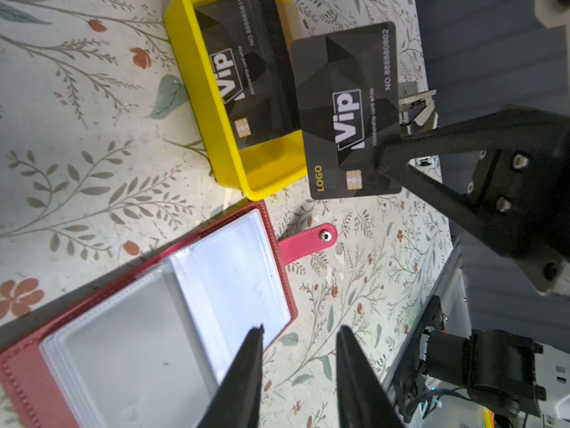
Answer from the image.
Prompt: Which way is the red card holder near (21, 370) from the fingertips, left or right, and how far in m? Format: JSON Use signs: + is left.
Response: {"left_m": 0.116}

Prompt: In gripper-forward terms, how far away is the red card holder from the tips in m? Format: JSON
Response: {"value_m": 0.011}

Prompt: Does pointing the jaws straight at the red card holder require an upward or a downward shift in the gripper camera image? Format: JSON
Response: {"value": "down"}

